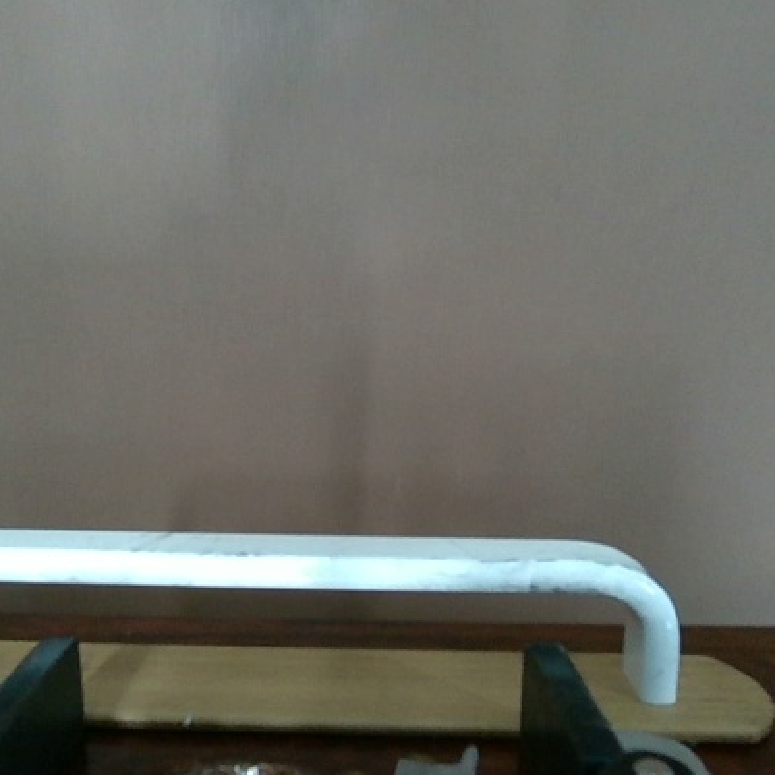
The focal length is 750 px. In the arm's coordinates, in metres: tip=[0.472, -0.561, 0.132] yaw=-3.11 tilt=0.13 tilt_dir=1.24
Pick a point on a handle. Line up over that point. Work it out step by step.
Handle: at (275, 576)
Where the gripper would land: (301, 683)
Error right in the image ~ -0.004 m
Error up in the image ~ 0.024 m
Image right, in the arm's axes = (cos(yaw), sin(yaw)) = (cos(-3.11), sin(-3.11)) = (-1.000, -0.032)
Image up, in the arm's axes = (-sin(yaw), cos(yaw)) = (0.032, -1.000)
Move = error right * image right + error up * image up = -0.004 * (-1.000, -0.032) + 0.024 * (0.032, -1.000) = (0.005, -0.024) m
Goal = tip + move = (0.472, -0.561) + (0.005, -0.024) = (0.477, -0.585) m
Length of the move = sqrt(0.005**2 + (-0.024)**2) = 0.025 m
Lined up before the move (within 0.02 m)? 0.025 >= 0.02, so no
